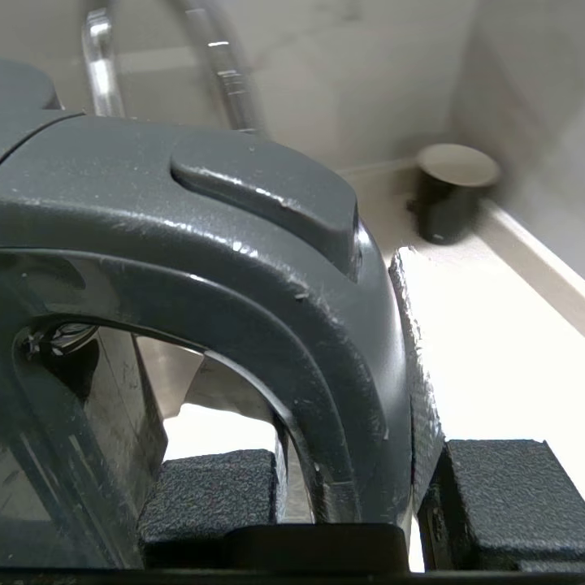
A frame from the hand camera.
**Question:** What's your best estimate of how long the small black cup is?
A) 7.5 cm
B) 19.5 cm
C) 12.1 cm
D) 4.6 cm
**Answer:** C

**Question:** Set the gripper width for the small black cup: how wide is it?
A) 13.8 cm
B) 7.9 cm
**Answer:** B

